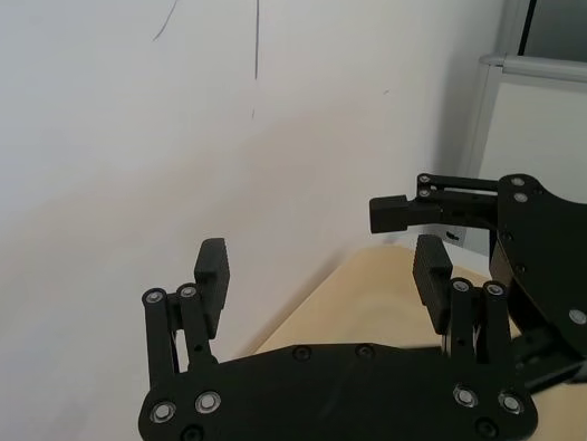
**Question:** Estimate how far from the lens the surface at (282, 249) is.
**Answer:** Roughly 40.3 centimetres

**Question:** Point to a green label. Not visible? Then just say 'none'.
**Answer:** none

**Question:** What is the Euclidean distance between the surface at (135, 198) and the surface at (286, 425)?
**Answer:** Roughly 18.3 centimetres

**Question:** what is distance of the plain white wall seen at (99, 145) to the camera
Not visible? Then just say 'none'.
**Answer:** Roughly 22.5 centimetres

